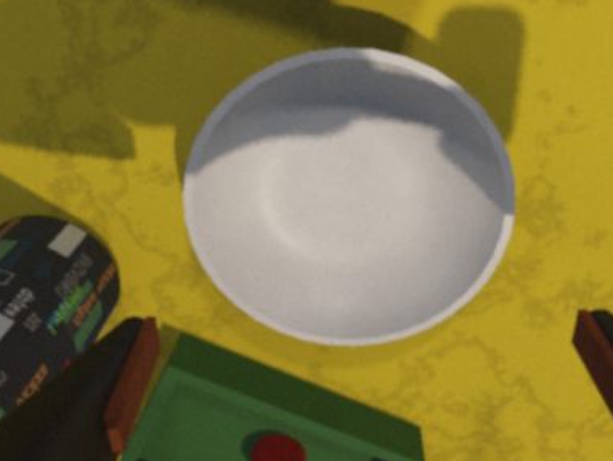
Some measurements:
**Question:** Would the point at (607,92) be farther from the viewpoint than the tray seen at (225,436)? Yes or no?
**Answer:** No

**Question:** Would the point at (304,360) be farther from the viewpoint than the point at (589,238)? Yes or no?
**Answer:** Yes

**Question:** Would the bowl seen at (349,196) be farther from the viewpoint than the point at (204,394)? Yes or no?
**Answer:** No

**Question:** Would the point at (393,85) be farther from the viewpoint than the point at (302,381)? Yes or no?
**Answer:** No

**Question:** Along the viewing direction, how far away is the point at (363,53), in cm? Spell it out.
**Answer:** Seventeen centimetres

